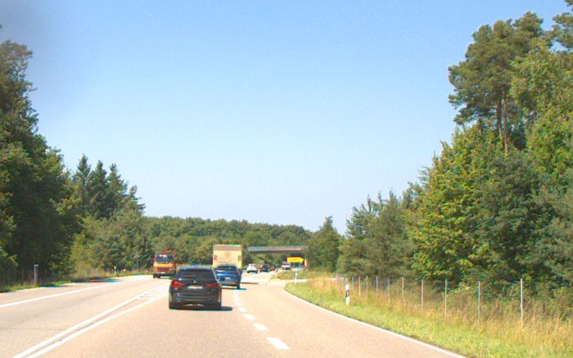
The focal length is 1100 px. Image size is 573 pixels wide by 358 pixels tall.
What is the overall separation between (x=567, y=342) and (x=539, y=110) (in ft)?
117

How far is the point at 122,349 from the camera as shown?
19175mm

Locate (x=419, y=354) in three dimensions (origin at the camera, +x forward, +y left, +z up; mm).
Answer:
(20186, -2423, -3058)

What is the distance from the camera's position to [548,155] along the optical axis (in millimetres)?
51065

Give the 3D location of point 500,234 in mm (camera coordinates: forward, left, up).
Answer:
(44322, -8468, -2117)

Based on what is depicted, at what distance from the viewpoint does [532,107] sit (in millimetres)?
58398

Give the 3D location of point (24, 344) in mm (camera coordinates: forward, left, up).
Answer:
(19499, 4752, -2854)

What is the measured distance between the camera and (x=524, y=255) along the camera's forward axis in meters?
42.7

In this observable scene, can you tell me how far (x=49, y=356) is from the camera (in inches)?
684

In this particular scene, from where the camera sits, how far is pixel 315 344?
21591 mm

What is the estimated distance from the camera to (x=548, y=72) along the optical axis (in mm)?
55679

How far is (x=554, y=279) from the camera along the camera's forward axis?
1695 inches

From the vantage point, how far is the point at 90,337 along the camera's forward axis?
21972mm
